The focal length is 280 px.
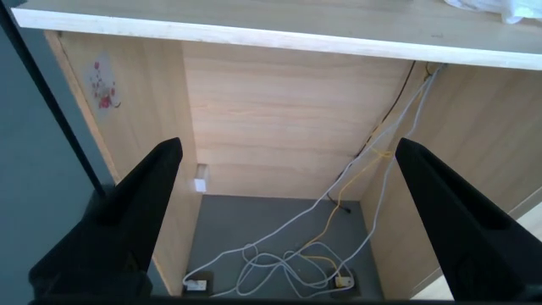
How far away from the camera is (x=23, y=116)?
1.249m

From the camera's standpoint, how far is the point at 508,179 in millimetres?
605

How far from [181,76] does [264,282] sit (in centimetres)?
77.6

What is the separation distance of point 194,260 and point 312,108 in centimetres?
71.9

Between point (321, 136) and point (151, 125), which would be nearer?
point (151, 125)

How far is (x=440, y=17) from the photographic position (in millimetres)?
371

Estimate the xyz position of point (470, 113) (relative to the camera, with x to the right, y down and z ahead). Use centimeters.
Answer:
(48.9, -11.6, 71.1)

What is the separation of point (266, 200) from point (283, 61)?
0.659 m

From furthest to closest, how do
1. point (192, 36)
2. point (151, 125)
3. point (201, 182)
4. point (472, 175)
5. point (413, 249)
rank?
1. point (201, 182)
2. point (413, 249)
3. point (472, 175)
4. point (151, 125)
5. point (192, 36)

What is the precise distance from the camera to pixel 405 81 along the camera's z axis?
0.881m

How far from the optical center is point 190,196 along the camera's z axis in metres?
1.022

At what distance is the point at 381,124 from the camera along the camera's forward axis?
996 millimetres

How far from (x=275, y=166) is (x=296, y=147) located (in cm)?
12.8

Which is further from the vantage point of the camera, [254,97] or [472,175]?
[254,97]

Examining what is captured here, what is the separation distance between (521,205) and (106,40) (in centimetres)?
79.8

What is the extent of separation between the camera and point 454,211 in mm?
92

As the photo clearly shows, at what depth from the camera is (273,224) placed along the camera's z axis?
1.210m

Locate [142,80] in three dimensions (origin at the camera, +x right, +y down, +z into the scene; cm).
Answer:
(-24.8, -14.9, 53.3)

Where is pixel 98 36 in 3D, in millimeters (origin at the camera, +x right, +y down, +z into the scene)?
(-234, -166, 375)

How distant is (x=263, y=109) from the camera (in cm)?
94.3

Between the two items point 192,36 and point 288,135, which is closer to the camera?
point 192,36

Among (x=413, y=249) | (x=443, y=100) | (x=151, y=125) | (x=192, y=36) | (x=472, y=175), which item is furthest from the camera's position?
(x=413, y=249)

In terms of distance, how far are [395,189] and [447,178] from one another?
1.001 meters
